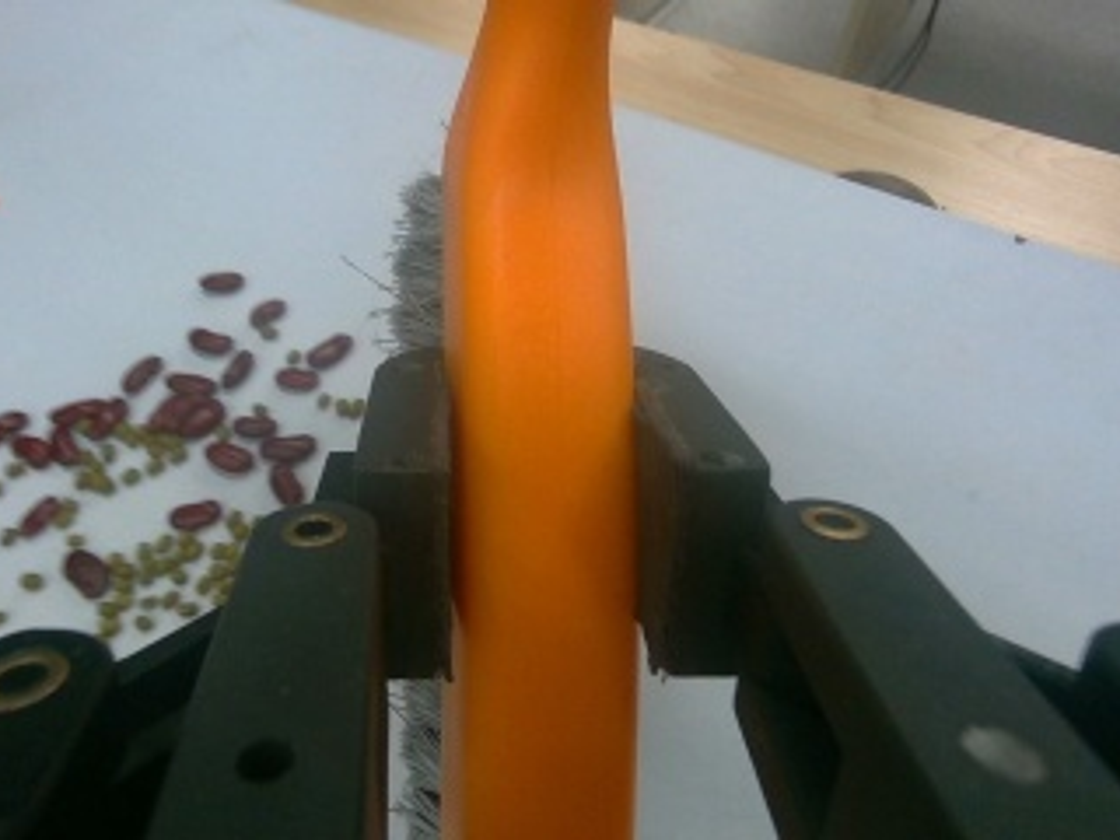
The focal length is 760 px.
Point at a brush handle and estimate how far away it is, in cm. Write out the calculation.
Pixel: (540, 698)
Endpoints: (451, 419), (630, 420)
Size in pixels = √((630 − 451)² + (420 − 419)²) = 179 px
Real size ≈ 1.9 cm
Distance from the camera = focal length × real size / size in pixels = 760 × 1.9 / 179 = 8.1 cm
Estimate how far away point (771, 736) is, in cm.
6.9
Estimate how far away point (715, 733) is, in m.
0.18
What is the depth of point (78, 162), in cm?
32.1
